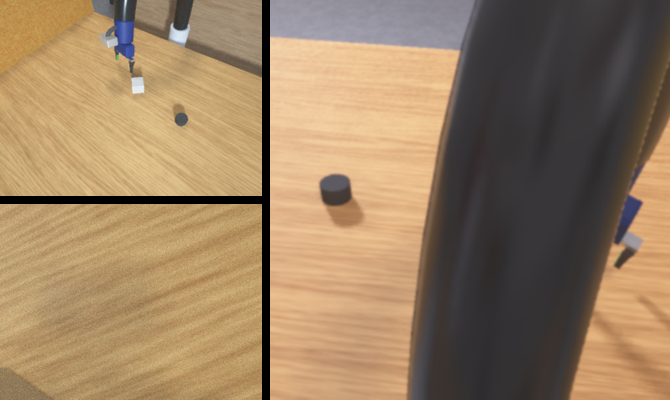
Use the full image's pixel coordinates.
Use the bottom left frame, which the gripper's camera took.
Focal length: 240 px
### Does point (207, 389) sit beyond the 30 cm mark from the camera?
nope

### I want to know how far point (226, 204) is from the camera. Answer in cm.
approx. 14.9 cm

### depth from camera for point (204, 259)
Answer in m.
approx. 0.144 m

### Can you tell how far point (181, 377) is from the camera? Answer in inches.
approx. 5.1 in

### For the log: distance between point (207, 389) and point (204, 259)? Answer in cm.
approx. 7.5 cm

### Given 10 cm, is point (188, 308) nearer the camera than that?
nope

